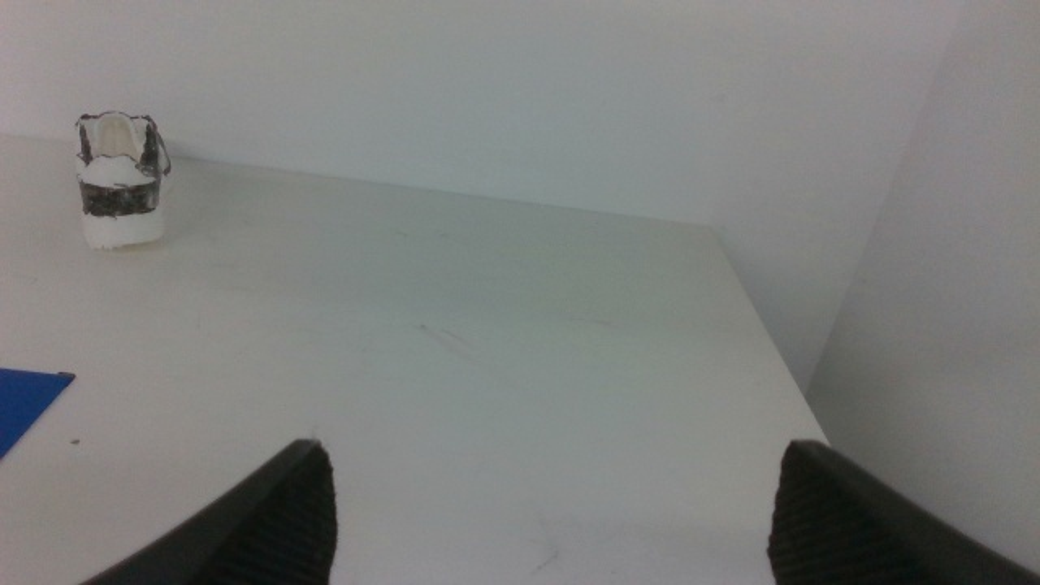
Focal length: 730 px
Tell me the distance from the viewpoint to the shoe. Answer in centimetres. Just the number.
45.8
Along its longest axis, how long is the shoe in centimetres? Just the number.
8.5
